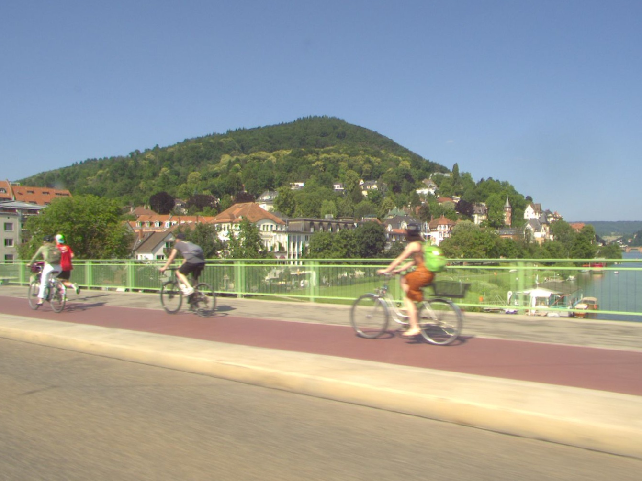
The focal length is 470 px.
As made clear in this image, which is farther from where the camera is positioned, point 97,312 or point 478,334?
point 97,312

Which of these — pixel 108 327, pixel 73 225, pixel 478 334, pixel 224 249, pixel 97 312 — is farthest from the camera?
pixel 224 249

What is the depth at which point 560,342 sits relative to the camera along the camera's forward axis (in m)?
6.36

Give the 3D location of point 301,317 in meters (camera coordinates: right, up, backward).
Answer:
(-0.37, -1.47, -9.30)

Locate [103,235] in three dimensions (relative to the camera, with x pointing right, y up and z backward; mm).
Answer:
(-30599, 687, -68545)

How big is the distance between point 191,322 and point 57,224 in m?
59.1

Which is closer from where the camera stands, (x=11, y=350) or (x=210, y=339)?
(x=210, y=339)

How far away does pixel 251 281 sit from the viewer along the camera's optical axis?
42.1 feet

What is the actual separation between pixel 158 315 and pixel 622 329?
8748 millimetres

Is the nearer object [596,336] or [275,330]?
[596,336]

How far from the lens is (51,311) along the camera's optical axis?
11352mm

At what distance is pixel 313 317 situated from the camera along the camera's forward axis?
930cm

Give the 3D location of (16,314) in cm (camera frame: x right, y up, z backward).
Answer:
(-680, -161, -1094)

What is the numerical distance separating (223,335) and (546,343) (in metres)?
4.96

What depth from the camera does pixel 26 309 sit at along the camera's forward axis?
11.8 metres

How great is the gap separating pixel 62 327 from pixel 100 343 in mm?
1903

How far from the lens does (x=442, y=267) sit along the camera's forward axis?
6.29m

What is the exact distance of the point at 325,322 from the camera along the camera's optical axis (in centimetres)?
868

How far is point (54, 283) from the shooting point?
11.3 m

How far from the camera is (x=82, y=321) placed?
377 inches

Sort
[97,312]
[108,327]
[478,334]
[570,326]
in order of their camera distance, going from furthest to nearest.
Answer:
[97,312]
[108,327]
[570,326]
[478,334]

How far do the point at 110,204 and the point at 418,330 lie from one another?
6925 centimetres

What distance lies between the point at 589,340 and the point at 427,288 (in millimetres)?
2461
